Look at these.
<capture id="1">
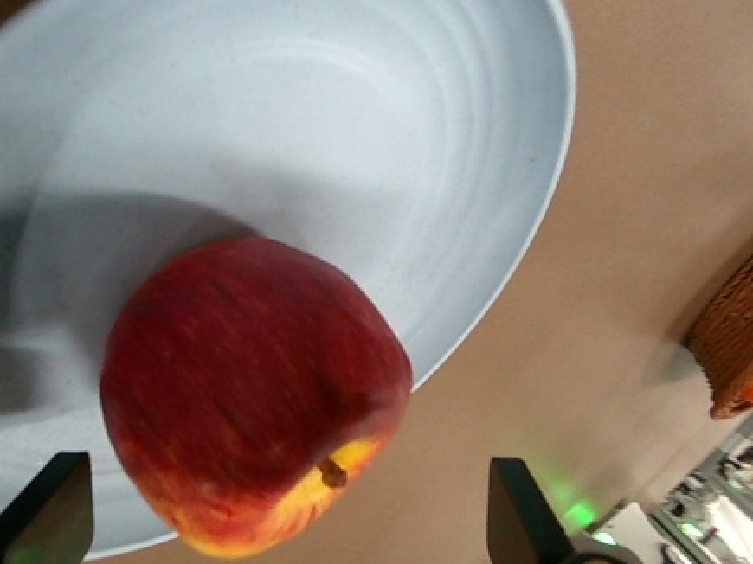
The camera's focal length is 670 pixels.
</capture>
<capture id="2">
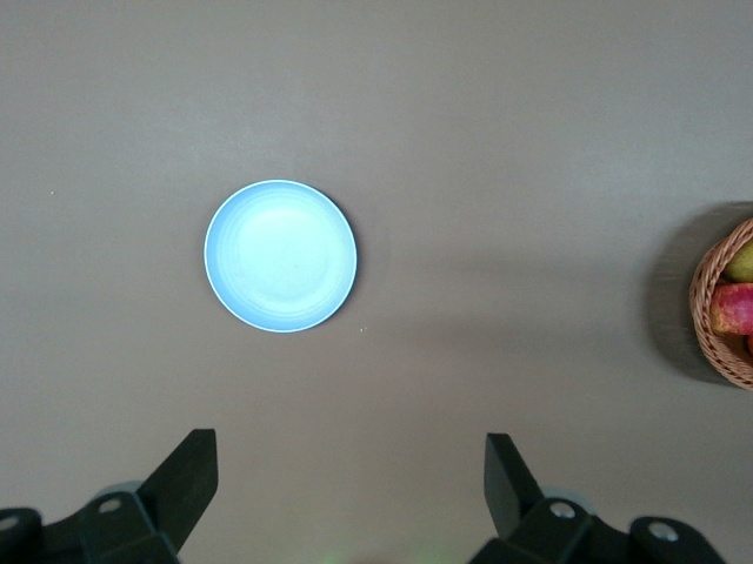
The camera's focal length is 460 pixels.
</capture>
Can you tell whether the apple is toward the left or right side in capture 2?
right
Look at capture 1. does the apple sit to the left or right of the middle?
left
